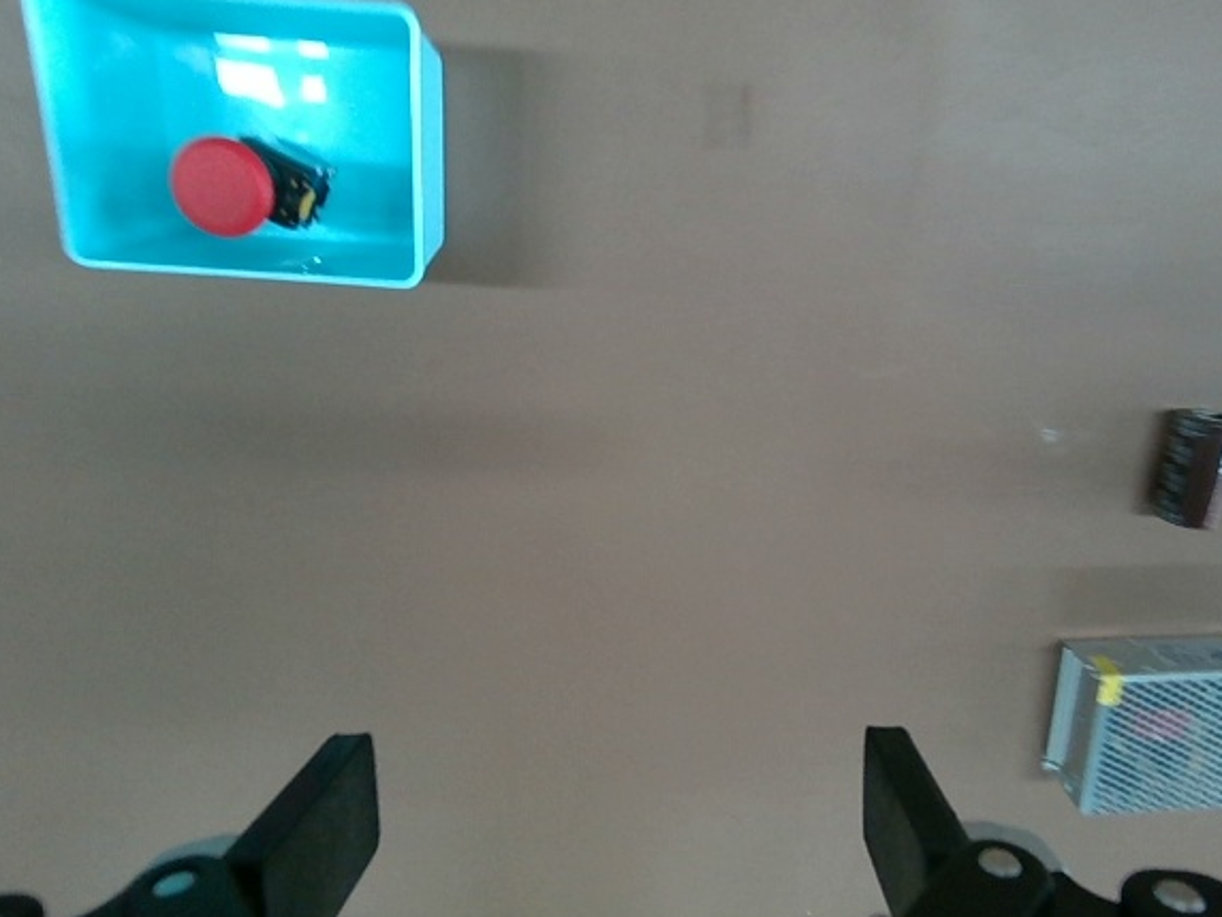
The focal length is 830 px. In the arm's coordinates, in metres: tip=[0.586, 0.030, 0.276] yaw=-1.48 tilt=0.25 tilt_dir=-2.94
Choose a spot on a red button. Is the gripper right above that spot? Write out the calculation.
Red button: pixel (223, 180)
Spot straight below the gripper: (640, 374)
Error right in the picture ~ -0.159 m
Error up in the picture ~ 0.104 m
Picture right, in the arm's axes = (cos(yaw), sin(yaw)) = (cos(-1.48), sin(-1.48)) = (0.091, -0.996)
Picture up, in the arm's axes = (-sin(yaw), cos(yaw)) = (0.996, 0.091)
Move = error right * picture right + error up * picture up = -0.159 * (0.091, -0.996) + 0.104 * (0.996, 0.091) = (0.089, 0.168) m
Target = tip + move = (0.586, 0.030) + (0.089, 0.168) = (0.675, 0.198) m
Length of the move = sqrt(0.089**2 + 0.168**2) = 0.190 m
Lined up (within 0.02 m)? 0.190 >= 0.02, so no
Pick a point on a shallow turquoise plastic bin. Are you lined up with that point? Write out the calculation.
Shallow turquoise plastic bin: pixel (150, 65)
Spot straight below the gripper: (640, 374)
Error right in the picture ~ -0.217 m
Error up in the picture ~ 0.152 m
Picture right, in the arm's axes = (cos(yaw), sin(yaw)) = (cos(-1.48), sin(-1.48)) = (0.091, -0.996)
Picture up, in the arm's axes = (-sin(yaw), cos(yaw)) = (0.996, 0.091)
Move = error right * picture right + error up * picture up = -0.217 * (0.091, -0.996) + 0.152 * (0.996, 0.091) = (0.132, 0.230) m
Target = tip + move = (0.586, 0.030) + (0.132, 0.230) = (0.718, 0.260) m
Length of the move = sqrt(0.132**2 + 0.230**2) = 0.265 m
Lined up (within 0.02 m)? 0.265 >= 0.02, so no
